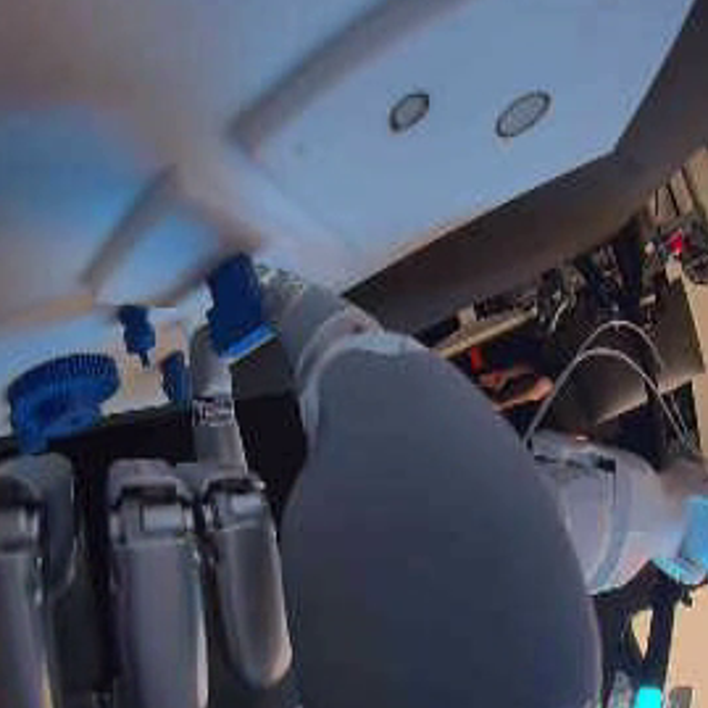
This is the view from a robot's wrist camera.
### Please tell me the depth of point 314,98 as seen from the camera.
0.080 m.

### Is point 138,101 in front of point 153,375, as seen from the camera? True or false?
True.

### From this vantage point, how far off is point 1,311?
0.080 m.

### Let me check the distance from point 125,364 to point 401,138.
0.175 m.

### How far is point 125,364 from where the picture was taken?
0.179 m.

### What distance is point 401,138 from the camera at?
0.108 m.

